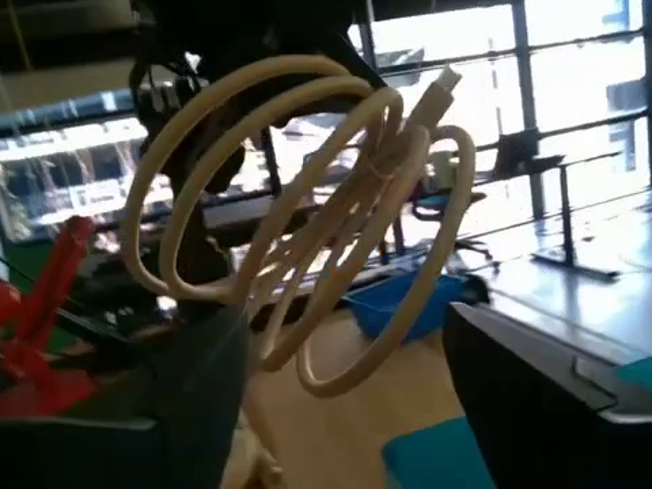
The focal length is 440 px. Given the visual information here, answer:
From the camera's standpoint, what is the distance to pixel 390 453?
1.011 feet

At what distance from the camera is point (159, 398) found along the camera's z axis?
2.39 inches

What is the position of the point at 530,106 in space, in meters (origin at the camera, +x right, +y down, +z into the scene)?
(1.820, -1.230, 3.967)

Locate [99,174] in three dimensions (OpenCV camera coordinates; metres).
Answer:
(-1.696, -0.525, 3.221)

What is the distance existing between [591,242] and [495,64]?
1702mm

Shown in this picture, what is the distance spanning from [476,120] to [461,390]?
413.1 centimetres

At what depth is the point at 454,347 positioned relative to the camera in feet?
0.326

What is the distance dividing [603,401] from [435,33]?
13.718 ft

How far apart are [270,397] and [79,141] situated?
10.770 ft

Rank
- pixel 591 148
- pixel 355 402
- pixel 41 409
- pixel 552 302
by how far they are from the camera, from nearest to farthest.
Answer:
pixel 355 402
pixel 41 409
pixel 552 302
pixel 591 148

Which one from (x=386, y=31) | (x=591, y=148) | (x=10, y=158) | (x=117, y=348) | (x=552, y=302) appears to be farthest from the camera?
(x=591, y=148)

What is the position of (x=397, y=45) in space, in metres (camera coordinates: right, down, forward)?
(0.592, -1.658, 3.677)

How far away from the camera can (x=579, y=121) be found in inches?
160.73

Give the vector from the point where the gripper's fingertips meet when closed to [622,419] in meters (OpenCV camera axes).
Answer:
(0.031, 0.003, -0.052)

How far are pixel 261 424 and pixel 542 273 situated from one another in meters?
3.068

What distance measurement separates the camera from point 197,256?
654 millimetres

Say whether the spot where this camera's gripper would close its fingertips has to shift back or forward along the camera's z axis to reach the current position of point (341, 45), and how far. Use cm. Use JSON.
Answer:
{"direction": "forward", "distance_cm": 11.0}

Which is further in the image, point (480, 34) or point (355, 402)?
point (480, 34)

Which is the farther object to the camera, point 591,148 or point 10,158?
point 591,148

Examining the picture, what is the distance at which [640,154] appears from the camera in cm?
425.6

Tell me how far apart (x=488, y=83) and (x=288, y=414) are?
4.001m

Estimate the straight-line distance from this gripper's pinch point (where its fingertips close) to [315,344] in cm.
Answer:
56.6

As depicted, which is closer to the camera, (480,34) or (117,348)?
(117,348)

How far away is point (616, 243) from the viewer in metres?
3.385

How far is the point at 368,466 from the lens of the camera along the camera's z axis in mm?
390

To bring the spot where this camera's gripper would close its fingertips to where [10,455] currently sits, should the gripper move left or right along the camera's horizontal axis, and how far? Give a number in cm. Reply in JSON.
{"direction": "left", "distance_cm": 3.2}

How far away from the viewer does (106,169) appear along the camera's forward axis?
323.0 centimetres
